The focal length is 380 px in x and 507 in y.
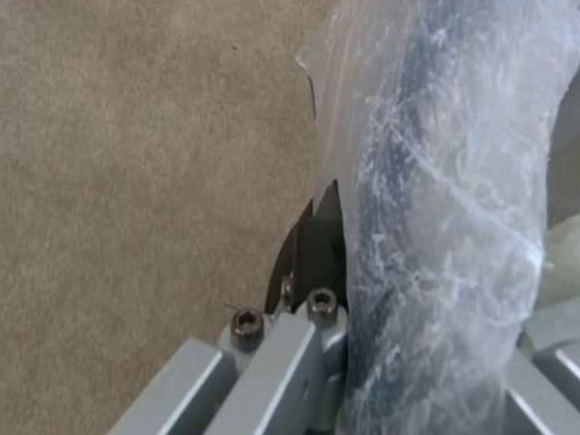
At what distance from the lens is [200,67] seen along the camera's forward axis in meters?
0.493

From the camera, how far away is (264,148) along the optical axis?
1.527 feet

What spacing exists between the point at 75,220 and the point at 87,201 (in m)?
0.018

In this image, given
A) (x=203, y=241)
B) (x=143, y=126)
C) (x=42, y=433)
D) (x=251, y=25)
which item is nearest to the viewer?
(x=42, y=433)

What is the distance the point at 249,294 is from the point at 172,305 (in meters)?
0.076

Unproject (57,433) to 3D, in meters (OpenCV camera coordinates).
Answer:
(-0.195, 0.137, 0.327)

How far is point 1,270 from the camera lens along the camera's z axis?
0.366 m

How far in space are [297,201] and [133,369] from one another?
8.45 inches

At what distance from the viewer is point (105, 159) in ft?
1.392

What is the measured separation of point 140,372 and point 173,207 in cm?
13.2

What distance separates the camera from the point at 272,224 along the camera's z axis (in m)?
0.431

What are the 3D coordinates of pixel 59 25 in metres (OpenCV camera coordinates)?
(-0.284, -0.177, 0.477)

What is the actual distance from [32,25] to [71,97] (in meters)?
0.097

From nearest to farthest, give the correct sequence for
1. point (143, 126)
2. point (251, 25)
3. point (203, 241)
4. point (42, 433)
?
1. point (42, 433)
2. point (203, 241)
3. point (143, 126)
4. point (251, 25)

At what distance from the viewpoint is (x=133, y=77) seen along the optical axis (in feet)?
1.537

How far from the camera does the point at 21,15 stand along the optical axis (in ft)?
1.552

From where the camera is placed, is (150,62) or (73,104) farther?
(150,62)

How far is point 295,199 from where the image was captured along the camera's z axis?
1.472ft

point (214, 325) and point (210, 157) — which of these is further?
point (210, 157)

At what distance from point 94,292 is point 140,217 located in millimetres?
71

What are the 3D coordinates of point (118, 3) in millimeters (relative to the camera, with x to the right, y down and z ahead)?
(-226, -212, 507)

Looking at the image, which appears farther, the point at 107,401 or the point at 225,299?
the point at 225,299

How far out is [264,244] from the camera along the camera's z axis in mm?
421
